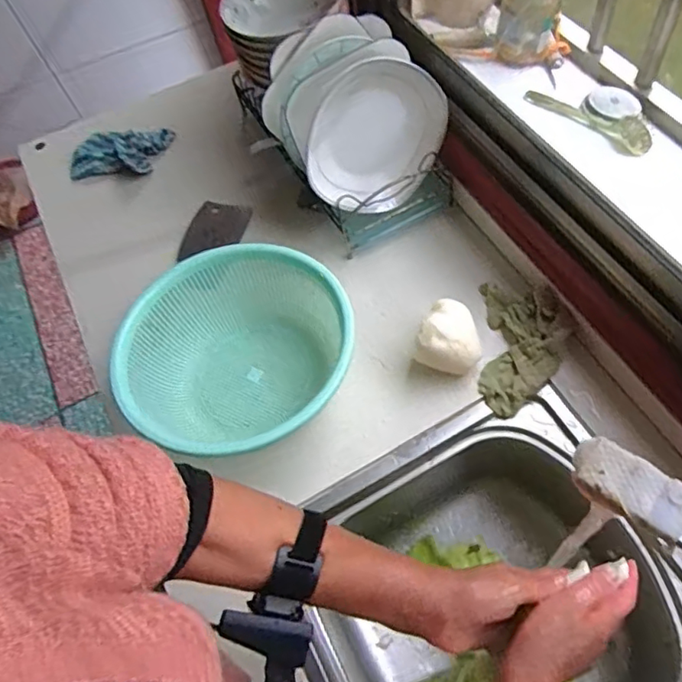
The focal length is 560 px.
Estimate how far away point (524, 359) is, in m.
0.720
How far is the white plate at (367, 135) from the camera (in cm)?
76.1
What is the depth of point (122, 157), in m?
0.937
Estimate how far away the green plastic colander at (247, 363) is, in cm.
70.5
